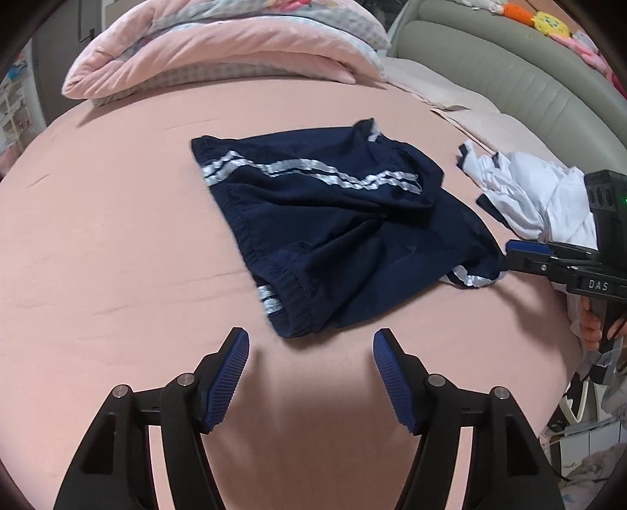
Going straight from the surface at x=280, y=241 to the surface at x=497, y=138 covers 25.7 inches.
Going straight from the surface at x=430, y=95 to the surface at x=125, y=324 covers 34.7 inches.
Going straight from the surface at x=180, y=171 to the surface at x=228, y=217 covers 4.7 inches.
